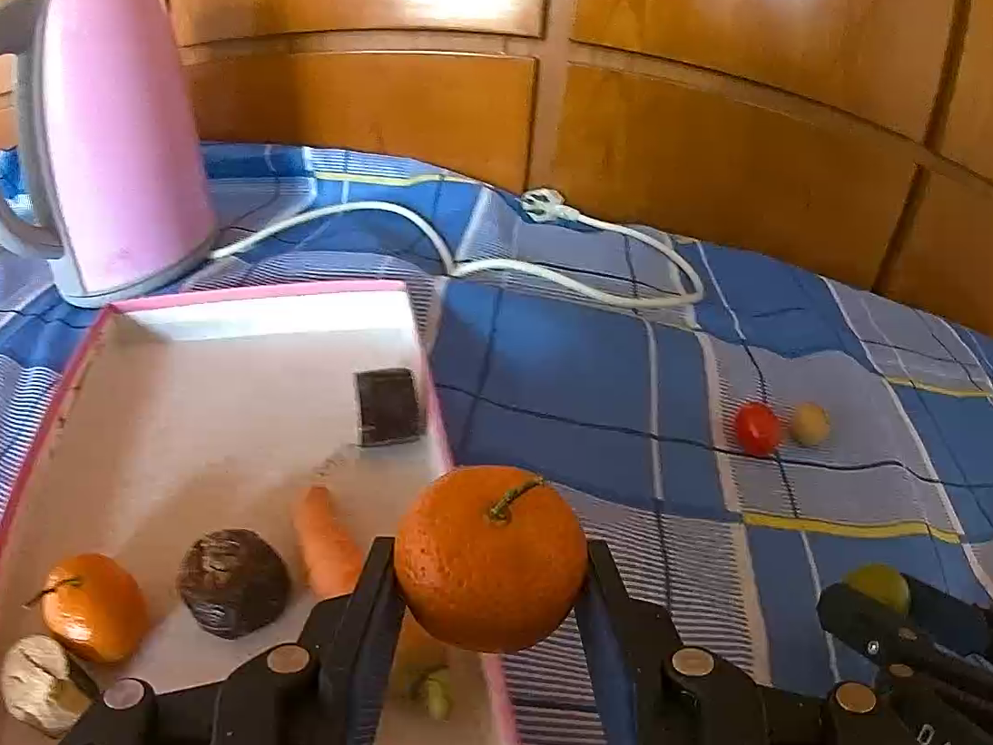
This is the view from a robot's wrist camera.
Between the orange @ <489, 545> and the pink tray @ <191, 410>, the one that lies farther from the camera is the pink tray.
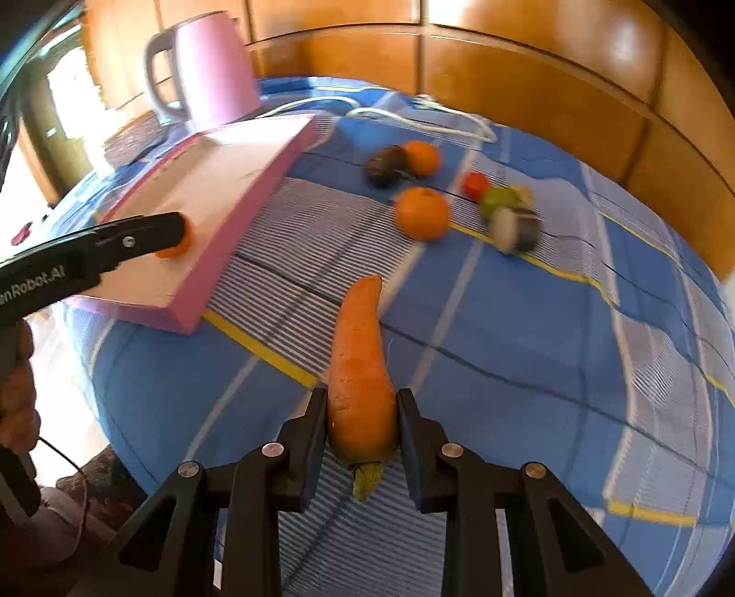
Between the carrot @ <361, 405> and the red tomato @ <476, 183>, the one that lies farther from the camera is the red tomato.
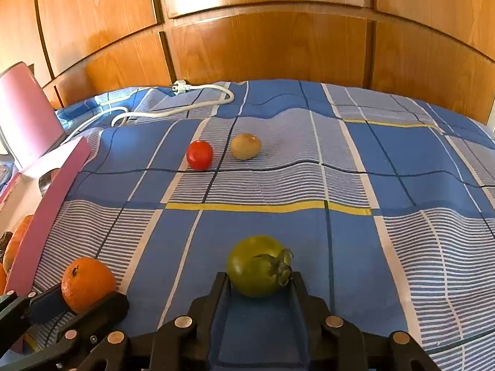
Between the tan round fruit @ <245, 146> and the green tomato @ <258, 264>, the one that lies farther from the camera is the tan round fruit.
